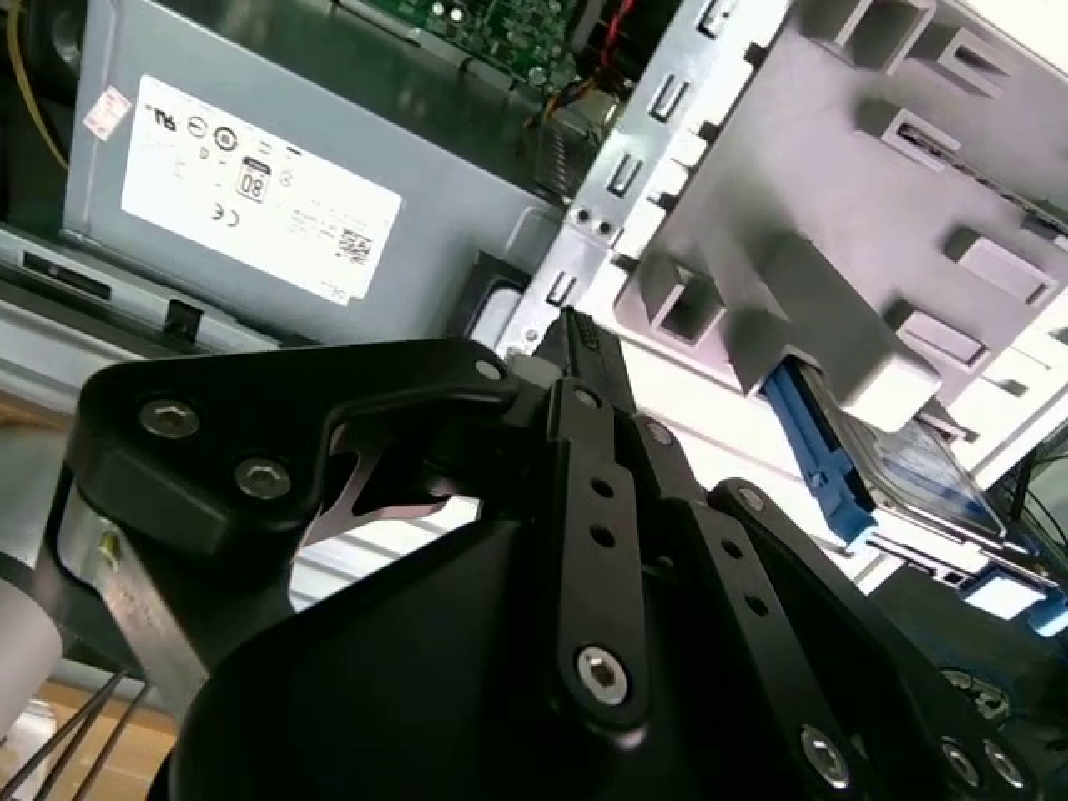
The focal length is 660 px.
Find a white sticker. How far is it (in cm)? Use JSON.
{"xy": [212, 179], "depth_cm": 19.6}
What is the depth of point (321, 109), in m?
0.185
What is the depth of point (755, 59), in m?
0.312
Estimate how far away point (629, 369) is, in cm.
40.6
